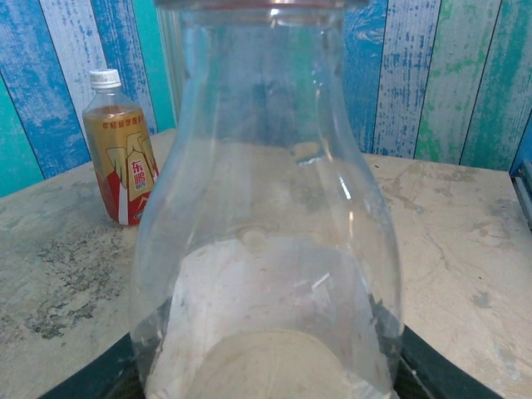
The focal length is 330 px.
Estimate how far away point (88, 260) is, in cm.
35.5
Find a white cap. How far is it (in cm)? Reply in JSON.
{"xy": [102, 78], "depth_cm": 34.7}
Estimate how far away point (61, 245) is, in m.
0.382
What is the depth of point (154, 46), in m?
0.732
